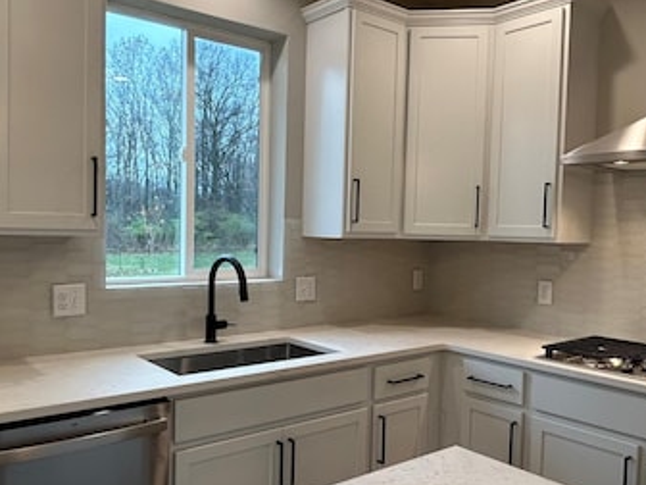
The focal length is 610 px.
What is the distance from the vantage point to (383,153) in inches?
116

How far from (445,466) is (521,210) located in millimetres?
1860

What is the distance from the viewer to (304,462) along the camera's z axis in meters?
2.30

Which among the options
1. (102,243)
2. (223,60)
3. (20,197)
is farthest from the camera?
(223,60)

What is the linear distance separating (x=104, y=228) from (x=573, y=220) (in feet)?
6.71

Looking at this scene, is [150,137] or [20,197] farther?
[150,137]

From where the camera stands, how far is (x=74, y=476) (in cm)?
172

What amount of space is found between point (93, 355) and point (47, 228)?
0.59 meters

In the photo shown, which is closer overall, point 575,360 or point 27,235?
point 27,235

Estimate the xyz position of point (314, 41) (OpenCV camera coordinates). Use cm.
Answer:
(-5, -96, 297)

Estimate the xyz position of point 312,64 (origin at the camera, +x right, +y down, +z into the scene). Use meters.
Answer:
(-0.05, -0.86, 2.99)

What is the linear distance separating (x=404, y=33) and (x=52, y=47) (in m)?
1.67

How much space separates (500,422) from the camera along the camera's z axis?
2574 mm

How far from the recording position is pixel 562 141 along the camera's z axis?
2759 mm

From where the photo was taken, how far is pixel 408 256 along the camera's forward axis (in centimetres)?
357

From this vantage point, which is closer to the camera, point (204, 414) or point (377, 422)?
point (204, 414)

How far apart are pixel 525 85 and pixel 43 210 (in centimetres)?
213

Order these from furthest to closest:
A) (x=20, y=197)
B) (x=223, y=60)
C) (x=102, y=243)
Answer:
(x=223, y=60) → (x=102, y=243) → (x=20, y=197)

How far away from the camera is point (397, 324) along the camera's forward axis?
10.9ft

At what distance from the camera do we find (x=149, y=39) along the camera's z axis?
8.60ft

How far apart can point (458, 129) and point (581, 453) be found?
1.54 meters

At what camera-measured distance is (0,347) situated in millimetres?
2158

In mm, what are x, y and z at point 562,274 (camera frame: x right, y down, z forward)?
(1177, 160, 3054)
